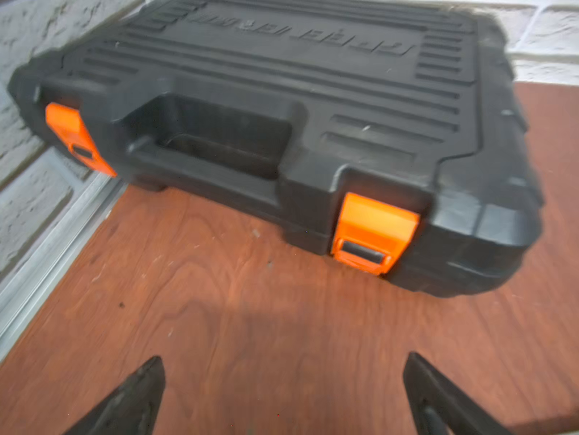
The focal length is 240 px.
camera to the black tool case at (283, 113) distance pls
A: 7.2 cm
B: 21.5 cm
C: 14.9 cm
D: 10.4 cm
C: 14.9 cm
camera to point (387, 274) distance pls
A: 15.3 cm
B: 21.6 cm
A: 15.3 cm
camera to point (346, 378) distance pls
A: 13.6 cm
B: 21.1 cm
A: 13.6 cm
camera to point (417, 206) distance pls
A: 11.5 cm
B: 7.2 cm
A: 11.5 cm
